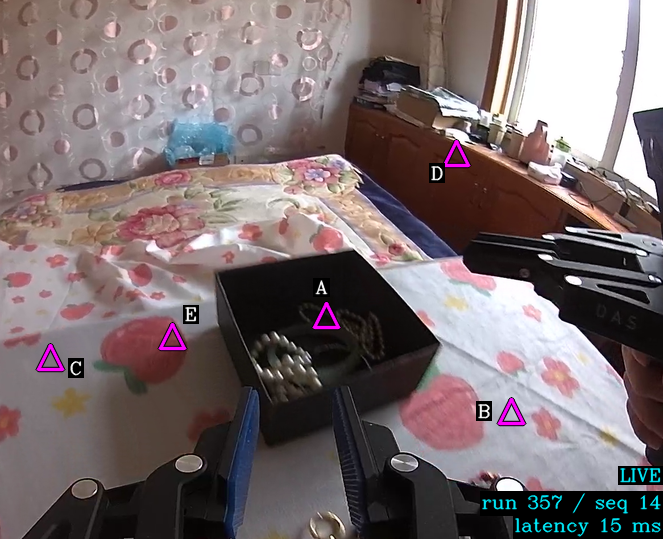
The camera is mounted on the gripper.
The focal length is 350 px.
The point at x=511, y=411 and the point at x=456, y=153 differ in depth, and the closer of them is the point at x=511, y=411.
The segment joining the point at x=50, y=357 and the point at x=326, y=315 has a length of 25.2 centimetres.
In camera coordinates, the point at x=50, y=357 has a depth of 21.8 centimetres.
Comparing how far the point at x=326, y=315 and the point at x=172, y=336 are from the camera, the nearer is the point at x=172, y=336.
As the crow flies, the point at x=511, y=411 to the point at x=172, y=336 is 29.8 centimetres.
